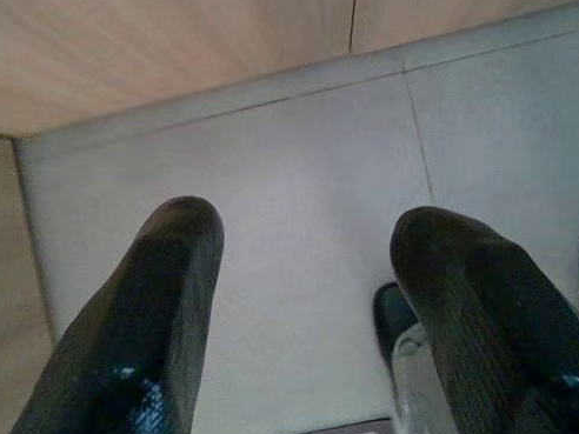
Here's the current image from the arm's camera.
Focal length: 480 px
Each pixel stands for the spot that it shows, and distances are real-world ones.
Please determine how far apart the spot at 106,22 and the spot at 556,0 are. It's about 533 mm.
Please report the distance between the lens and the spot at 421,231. 92 mm from the camera.
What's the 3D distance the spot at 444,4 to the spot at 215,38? 251 mm
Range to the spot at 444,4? Roughly 508 mm from the viewpoint.
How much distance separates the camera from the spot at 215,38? Maybe 468 mm.
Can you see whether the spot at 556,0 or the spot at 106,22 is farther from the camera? The more distant is the spot at 556,0.
